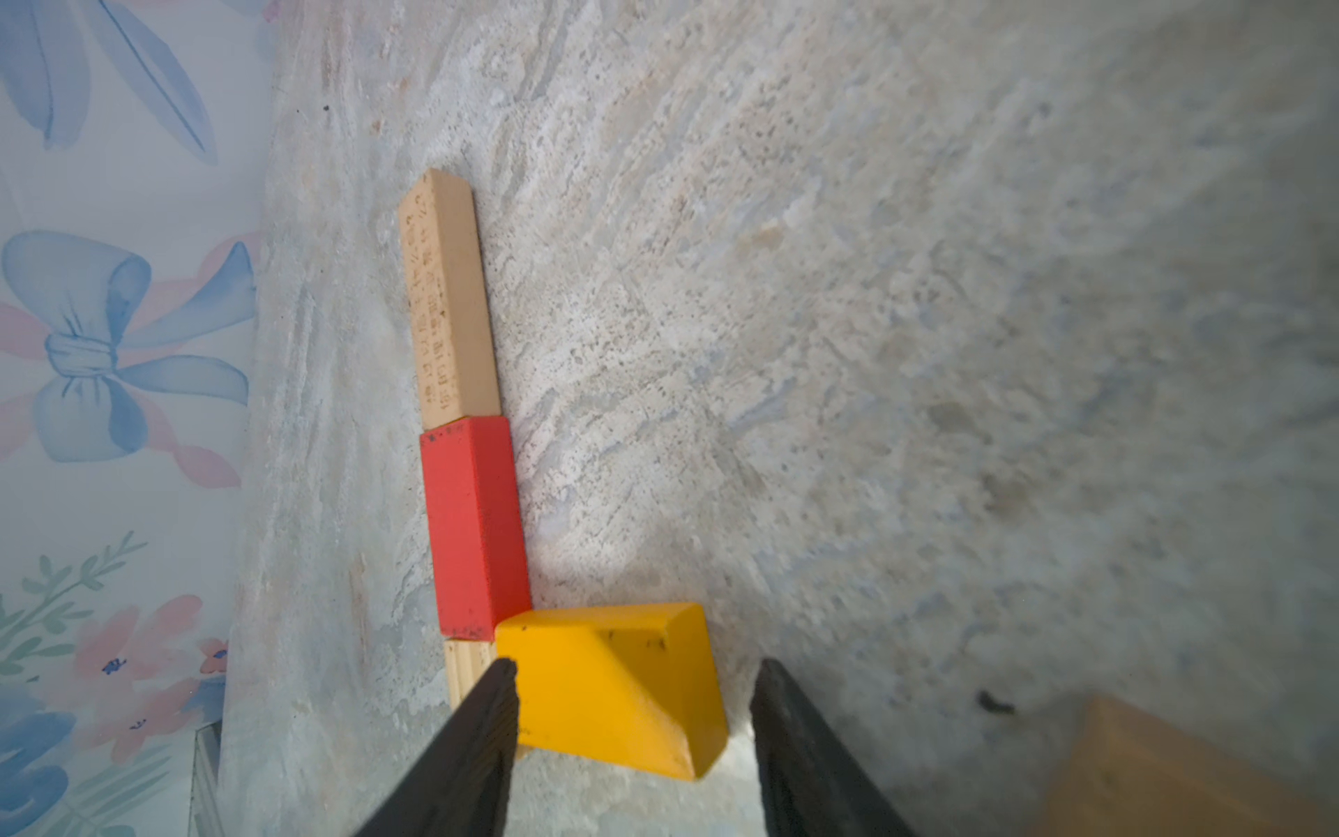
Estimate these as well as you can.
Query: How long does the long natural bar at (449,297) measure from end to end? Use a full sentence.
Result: Tip to tip, the long natural bar at (449,297) measures about 0.074 meters.
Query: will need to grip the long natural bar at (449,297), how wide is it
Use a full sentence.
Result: The width of the long natural bar at (449,297) is 0.026 meters.
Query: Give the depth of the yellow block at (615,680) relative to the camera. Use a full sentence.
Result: The depth of the yellow block at (615,680) is 0.102 meters.
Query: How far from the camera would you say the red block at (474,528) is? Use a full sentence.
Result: The distance from the camera to the red block at (474,528) is 0.134 meters.
